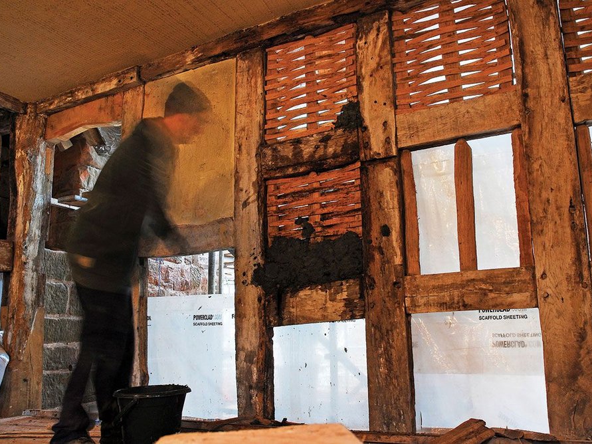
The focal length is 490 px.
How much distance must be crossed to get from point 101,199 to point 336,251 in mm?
1255

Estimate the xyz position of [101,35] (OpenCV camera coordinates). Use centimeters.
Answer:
(-126, -121, 320)

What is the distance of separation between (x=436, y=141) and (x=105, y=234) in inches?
68.9

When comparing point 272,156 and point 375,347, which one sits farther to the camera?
point 272,156

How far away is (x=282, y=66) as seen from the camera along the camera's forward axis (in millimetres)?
3062

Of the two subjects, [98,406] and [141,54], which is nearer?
[98,406]

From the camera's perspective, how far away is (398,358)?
8.03 feet

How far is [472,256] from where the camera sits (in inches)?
95.3

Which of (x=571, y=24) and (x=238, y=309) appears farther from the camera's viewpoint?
(x=238, y=309)

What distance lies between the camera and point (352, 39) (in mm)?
2848

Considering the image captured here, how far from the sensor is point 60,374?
4.00m

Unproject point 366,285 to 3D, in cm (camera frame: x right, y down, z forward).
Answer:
(37, 33, 259)

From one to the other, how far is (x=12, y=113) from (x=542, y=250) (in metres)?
4.19

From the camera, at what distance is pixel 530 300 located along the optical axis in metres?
2.24

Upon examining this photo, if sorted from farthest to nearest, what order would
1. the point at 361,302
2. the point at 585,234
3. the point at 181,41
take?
the point at 181,41 → the point at 361,302 → the point at 585,234

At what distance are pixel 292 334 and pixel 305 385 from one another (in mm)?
330

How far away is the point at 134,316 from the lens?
335 centimetres

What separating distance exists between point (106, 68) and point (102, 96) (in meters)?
0.23

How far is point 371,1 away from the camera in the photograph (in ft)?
9.03

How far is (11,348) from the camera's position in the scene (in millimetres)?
3770

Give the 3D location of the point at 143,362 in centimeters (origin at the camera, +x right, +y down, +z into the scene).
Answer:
(-104, 95, 335)

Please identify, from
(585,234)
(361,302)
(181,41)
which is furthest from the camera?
(181,41)

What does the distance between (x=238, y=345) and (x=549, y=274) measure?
170 cm
